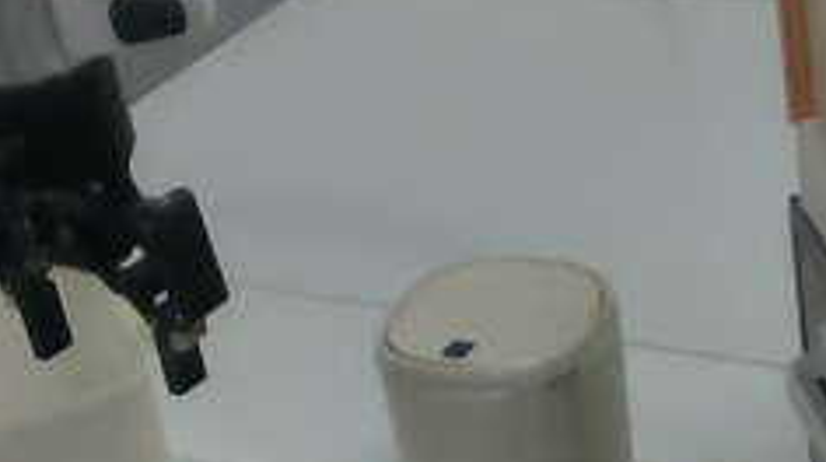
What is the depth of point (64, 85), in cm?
94.0
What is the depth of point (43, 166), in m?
0.947
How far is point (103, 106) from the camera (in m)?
0.954
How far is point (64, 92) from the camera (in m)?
0.935
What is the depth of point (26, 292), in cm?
104.5
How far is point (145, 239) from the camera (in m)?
0.961
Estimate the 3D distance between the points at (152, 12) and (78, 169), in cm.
8.0
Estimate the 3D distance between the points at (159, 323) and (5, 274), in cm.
10.2
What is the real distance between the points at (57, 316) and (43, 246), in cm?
6.3
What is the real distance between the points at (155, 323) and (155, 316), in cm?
0.4
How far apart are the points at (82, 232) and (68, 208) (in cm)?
1.4
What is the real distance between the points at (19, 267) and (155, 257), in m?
0.095
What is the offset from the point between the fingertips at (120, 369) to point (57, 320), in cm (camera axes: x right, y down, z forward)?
-3.5, -2.5, 1.8
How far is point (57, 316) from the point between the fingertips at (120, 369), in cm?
4.8
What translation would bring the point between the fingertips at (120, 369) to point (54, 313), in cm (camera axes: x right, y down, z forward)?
-3.6, -2.9, 1.5
